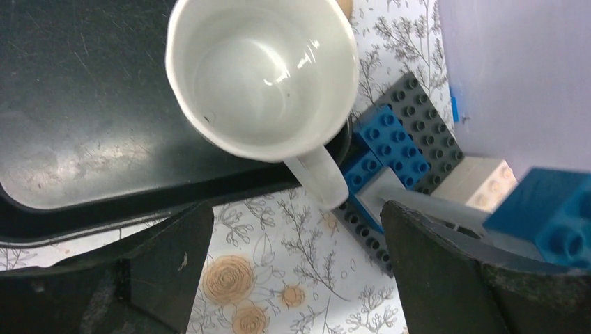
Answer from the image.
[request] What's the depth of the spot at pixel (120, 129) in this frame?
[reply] 195 mm
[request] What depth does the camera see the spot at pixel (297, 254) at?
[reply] 244 mm
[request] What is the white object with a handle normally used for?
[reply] It is a cup, normally used for drinking.
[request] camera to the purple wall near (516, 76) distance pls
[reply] 223 mm
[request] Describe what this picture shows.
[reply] A white cup is above the edge of a dark tray, next to blue, white and dark grey toy bricks on a floral-patterned surface, with black gripper fingers at the bottom.
